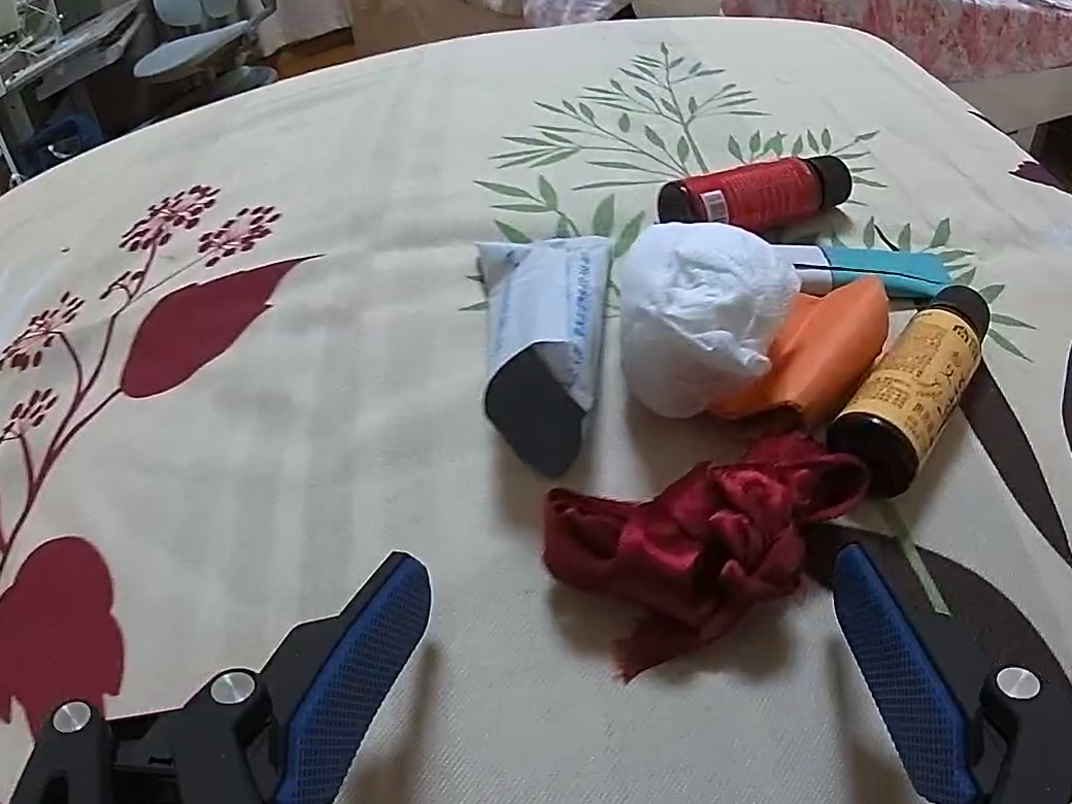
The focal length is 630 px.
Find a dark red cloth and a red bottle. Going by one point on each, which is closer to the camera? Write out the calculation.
Dark red cloth: at (714, 547), depth ≈ 11.5 cm
Red bottle: at (772, 194), depth ≈ 19.5 cm
Comparison: 11.5 < 19.5
Closer to the camera: dark red cloth
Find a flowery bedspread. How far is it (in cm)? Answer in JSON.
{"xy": [176, 394], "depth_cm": 16.5}
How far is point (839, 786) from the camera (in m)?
0.100
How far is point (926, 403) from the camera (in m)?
0.133
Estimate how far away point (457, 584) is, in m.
0.128
